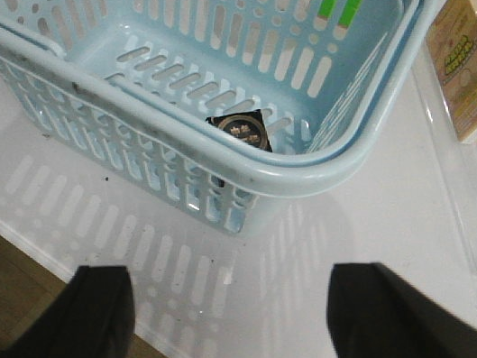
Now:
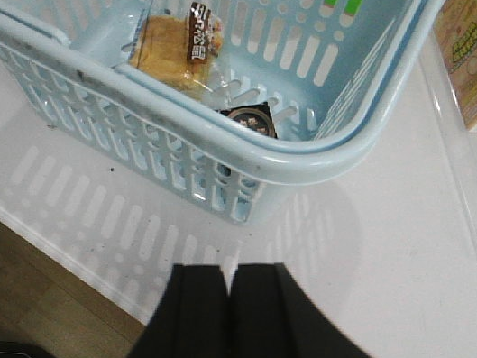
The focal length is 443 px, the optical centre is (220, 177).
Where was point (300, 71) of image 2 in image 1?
[294, 83]
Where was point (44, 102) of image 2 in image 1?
[39, 112]
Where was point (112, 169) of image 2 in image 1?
[106, 179]
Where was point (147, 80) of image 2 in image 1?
[142, 93]
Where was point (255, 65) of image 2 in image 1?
[250, 76]
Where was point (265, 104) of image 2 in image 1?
[258, 111]
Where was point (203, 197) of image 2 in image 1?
[197, 208]
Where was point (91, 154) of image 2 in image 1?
[86, 164]
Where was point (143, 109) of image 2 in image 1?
[138, 121]
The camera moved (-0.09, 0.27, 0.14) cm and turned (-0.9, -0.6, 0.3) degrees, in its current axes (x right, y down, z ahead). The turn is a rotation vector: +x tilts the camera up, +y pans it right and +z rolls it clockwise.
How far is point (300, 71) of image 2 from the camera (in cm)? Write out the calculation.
Same point in image 1: (294, 83)
Lens distortion: small
Without the rotation = (294, 83) rotated by (0.9, 0.6, -0.3) degrees = (299, 75)
Shift in y = 75 - 71 = 4 px, too small to triangulate
Estimated depth ~ 44.4 cm
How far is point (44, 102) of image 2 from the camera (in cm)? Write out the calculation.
Same point in image 1: (39, 112)
Lens distortion: small
Without the rotation = (39, 112) rotated by (0.9, 0.6, -0.3) degrees = (44, 106)
Shift in y = 106 - 102 = 4 px, too small to triangulate
Estimated depth ~ 37.9 cm
